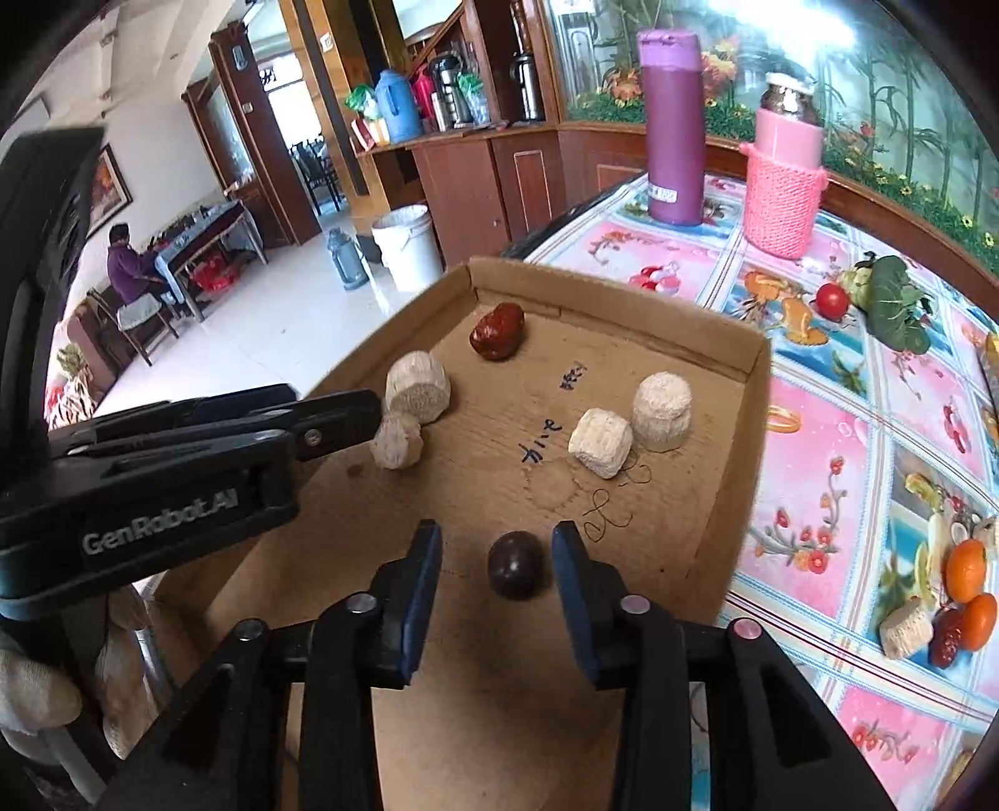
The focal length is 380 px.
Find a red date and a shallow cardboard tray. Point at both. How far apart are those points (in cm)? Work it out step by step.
Red date: at (497, 330), depth ≈ 21.5 cm
Shallow cardboard tray: at (749, 398), depth ≈ 16.7 cm
Gap across the image ≈ 13.7 cm
Depth gap = 21.5 - 16.7 = 4.8 cm
Straight-line distance = √(gap across the image² + depth gap²) = √(13.7² + 4.8²) = 14.5 cm
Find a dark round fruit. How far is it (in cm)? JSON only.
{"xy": [516, 563], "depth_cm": 13.1}
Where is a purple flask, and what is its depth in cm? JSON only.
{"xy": [672, 125], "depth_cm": 24.6}
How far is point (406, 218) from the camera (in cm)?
168.9
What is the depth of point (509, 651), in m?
0.130
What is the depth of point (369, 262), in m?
2.142
